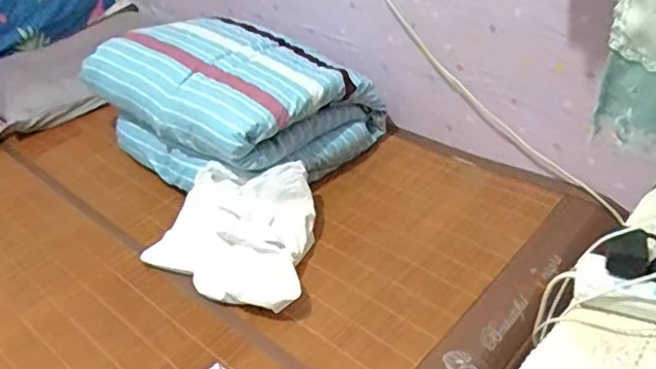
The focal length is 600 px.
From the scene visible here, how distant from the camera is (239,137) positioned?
4.122 feet

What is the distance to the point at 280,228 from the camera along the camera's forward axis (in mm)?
1268

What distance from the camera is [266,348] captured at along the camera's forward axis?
113.8 cm

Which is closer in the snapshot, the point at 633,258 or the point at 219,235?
the point at 633,258

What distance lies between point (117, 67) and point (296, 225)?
0.637 m

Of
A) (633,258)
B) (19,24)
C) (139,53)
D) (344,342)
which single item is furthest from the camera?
(19,24)

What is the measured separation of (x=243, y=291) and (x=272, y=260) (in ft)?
0.279

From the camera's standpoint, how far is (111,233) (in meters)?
1.526

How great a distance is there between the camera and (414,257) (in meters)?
1.290

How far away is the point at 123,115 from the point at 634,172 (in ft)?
4.113

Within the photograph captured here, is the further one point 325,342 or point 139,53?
point 139,53

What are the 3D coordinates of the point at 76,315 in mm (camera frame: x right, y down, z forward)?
(-538, 281, 1273)

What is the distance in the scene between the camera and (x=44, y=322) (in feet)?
4.273

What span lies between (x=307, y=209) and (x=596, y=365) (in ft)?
2.393

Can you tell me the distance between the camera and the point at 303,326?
1.162 metres

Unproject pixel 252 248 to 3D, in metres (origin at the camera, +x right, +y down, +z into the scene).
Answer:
(-0.151, 0.129, 1.195)

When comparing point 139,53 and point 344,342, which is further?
point 139,53

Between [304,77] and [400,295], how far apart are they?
546mm

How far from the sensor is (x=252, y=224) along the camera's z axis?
50.31 inches

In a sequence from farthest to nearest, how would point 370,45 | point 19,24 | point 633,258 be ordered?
point 19,24, point 370,45, point 633,258

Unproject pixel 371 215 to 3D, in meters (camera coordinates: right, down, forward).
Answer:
(0.102, 0.074, 1.416)

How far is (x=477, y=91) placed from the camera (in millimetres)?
1458

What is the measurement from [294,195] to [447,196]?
0.393 meters
